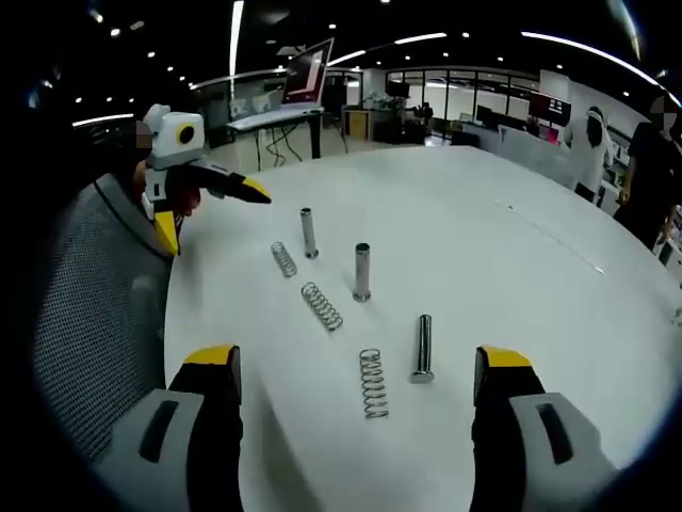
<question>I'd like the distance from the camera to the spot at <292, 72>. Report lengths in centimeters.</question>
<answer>66</answer>
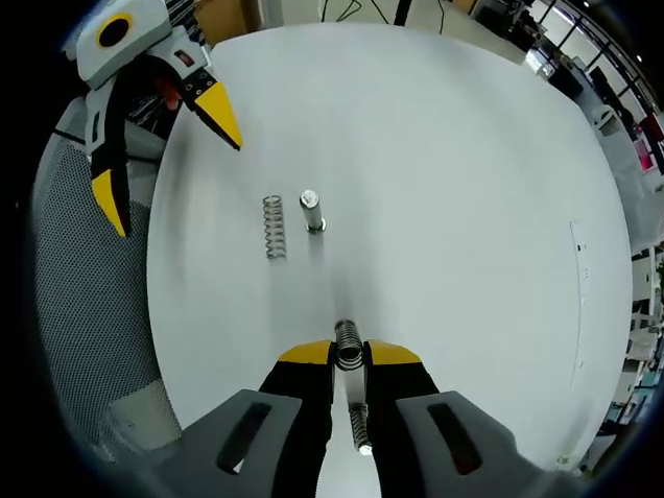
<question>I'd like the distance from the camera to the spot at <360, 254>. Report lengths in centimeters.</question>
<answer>18</answer>
